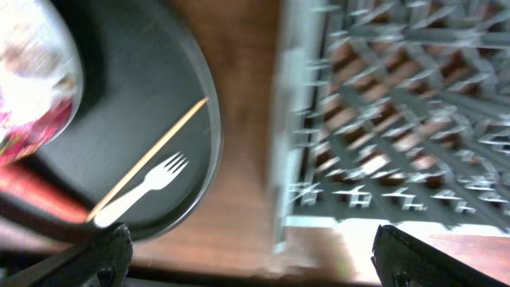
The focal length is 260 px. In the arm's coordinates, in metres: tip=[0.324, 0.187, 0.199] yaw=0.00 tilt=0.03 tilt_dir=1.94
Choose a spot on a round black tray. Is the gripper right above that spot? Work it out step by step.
Round black tray: at (149, 79)
Where the gripper would land: (255, 100)
Offset right in the image ≈ -0.114 m
Offset up in the image ≈ 0.024 m
Image right, in the arm's axes = (cos(yaw), sin(yaw)) = (cos(0.00), sin(0.00)) = (1.000, 0.000)
Image up, in the arm's axes = (-sin(yaw), cos(yaw)) = (0.000, 1.000)
Move = offset right * image right + offset up * image up = -0.114 * (1.000, 0.000) + 0.024 * (0.000, 1.000) = (-0.114, 0.024) m
Goal = tip + move = (0.324, 0.187) + (-0.114, 0.024) = (0.210, 0.211) m
Length of the move = sqrt((-0.114)^2 + 0.024^2) = 0.116 m
Lined up (within 0.02 m)? 0.116 >= 0.02, so no
